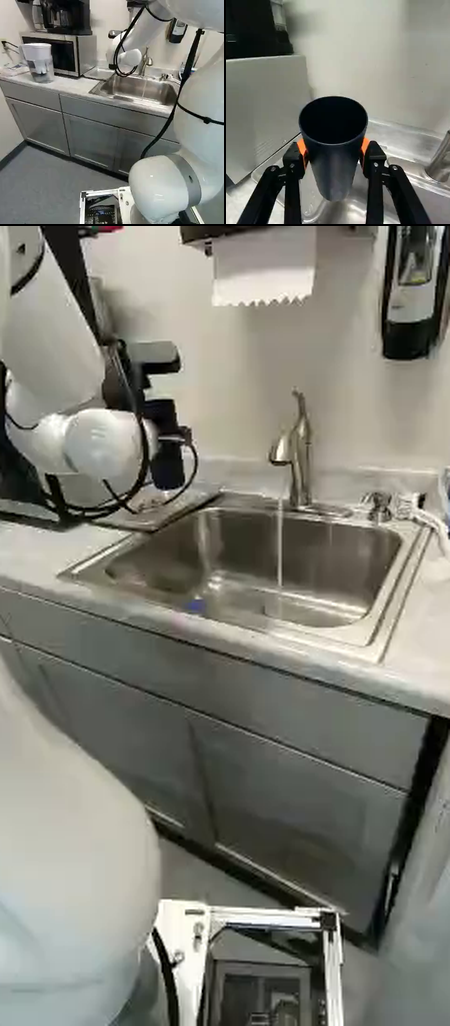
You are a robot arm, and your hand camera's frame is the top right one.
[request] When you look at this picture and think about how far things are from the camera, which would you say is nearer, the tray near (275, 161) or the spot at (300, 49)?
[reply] the tray near (275, 161)
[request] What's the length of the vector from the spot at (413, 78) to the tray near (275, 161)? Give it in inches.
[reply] approx. 20.6 in
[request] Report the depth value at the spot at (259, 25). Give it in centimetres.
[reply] approx. 28.2 cm
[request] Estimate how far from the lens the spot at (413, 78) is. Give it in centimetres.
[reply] approx. 35.6 cm
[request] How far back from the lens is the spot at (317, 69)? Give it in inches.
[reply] approx. 19.1 in
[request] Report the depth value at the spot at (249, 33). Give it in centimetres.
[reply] approx. 26.4 cm
